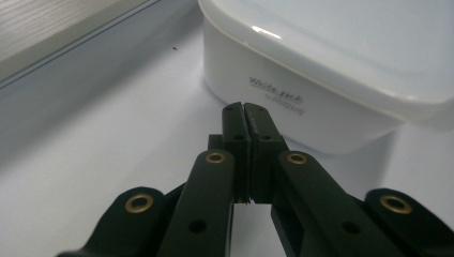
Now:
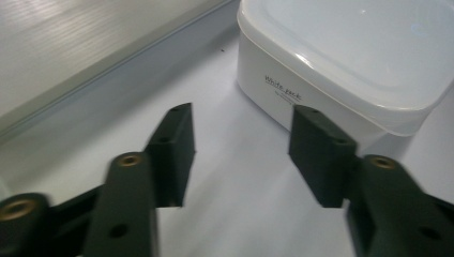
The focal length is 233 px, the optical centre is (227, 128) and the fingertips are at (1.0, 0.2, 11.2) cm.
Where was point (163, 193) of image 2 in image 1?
out of view
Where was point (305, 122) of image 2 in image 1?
[277, 172]
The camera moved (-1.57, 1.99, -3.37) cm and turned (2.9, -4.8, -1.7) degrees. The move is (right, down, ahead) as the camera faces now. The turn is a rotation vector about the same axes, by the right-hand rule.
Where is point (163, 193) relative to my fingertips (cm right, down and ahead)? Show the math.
In image 1: out of view, so can't triangulate
Depth: about 8.3 cm
Right of the camera = (x - centre x) * depth / focal length = (163 - 227) * 8.3 / 233 = -2.3 cm
Down from the camera = (y - centre y) * depth / focal length = (193 - 128) * 8.3 / 233 = 2.3 cm
From the fingertips = (right, down, depth) - fingertips = (-2.3, 2.3, 8.3) - (1.0, 0.2, 11.2) = (-3.3, 2.1, -2.9) cm
Would the fingertips close on that exact spot? maybe
